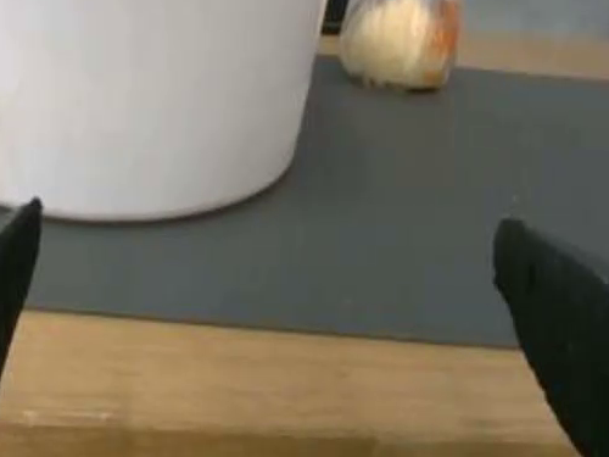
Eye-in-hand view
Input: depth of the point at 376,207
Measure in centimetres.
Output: Maybe 29.2 centimetres.
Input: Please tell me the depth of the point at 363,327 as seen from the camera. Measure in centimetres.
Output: I'd estimate 20.9 centimetres.
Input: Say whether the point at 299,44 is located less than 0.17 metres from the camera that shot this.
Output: nope
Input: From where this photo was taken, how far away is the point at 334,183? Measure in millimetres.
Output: I'd say 312 millimetres.
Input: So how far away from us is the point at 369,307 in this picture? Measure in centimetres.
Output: Roughly 22.0 centimetres.
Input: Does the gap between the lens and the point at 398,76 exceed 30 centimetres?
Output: yep
